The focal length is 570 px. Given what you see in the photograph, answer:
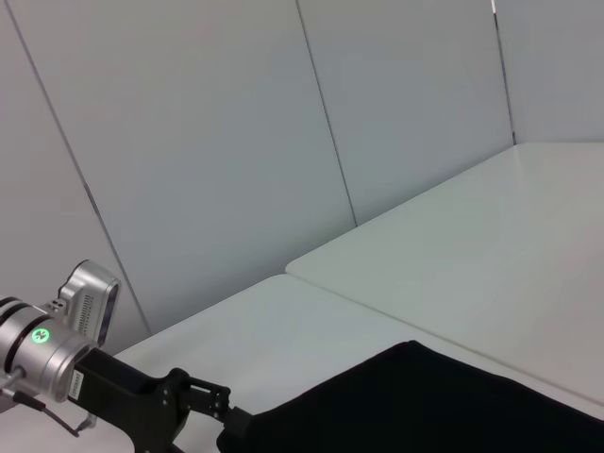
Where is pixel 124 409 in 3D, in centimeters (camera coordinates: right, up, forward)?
(-15.2, -15.0, 47.8)

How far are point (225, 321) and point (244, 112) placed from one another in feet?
1.03

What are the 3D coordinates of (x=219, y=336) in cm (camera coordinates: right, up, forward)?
(-11.5, -14.1, 74.3)

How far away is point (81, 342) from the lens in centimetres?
49.4

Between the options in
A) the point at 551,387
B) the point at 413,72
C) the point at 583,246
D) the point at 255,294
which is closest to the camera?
the point at 551,387

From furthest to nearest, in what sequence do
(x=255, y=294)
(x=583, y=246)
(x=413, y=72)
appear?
(x=413, y=72) > (x=255, y=294) > (x=583, y=246)

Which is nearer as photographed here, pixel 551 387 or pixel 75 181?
pixel 551 387

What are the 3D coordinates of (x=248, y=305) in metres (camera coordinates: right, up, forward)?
(-0.083, -0.109, 0.806)

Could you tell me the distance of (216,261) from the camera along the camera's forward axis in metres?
0.89

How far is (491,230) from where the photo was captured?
81.2cm

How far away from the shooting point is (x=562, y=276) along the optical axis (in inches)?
25.33

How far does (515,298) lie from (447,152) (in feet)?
1.59

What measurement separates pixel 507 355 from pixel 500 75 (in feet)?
2.28

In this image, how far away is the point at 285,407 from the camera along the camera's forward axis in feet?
1.84

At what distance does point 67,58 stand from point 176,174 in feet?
0.67

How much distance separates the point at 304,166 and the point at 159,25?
0.30 metres

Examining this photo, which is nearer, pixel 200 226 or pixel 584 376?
pixel 584 376

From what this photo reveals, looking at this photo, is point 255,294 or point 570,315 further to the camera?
point 255,294

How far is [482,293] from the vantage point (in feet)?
2.16

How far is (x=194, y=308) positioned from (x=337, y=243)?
0.25 m

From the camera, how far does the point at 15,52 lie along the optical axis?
710 mm

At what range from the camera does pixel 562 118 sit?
1.02m

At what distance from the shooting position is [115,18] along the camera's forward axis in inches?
29.66
